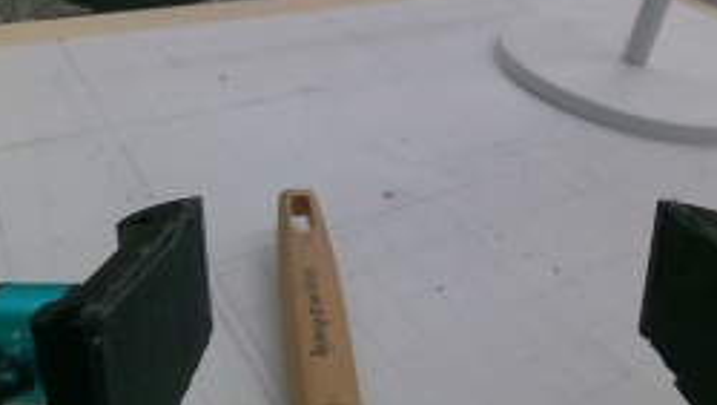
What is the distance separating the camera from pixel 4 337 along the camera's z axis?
0.247ft

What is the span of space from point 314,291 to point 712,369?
15.7 centimetres

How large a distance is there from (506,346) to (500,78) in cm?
25.4

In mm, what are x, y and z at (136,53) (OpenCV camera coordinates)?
(-151, -101, 425)

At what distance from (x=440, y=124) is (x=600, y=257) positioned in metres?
0.133

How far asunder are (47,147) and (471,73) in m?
0.283

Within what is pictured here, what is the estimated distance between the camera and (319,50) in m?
0.458

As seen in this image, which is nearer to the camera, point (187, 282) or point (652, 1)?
point (187, 282)

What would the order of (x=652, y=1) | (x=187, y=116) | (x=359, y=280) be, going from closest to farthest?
(x=359, y=280) → (x=187, y=116) → (x=652, y=1)

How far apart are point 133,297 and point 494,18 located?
531 millimetres

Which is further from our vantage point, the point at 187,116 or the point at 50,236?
the point at 187,116

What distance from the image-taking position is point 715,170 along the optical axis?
371 millimetres

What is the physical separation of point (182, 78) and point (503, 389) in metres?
0.281

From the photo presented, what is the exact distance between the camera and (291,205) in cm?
26.6

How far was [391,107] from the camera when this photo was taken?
1.299ft

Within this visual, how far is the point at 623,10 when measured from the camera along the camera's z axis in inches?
24.19

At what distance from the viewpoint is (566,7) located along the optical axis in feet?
1.971

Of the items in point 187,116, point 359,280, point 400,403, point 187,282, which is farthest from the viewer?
point 187,116

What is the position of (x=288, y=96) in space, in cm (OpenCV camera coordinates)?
(-4.4, -6.7, 39.5)

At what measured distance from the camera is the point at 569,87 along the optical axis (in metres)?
0.416

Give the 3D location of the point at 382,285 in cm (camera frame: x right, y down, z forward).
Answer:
(1.0, 3.5, 26.5)

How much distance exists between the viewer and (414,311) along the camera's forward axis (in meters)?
0.254

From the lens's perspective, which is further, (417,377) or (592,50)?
(592,50)
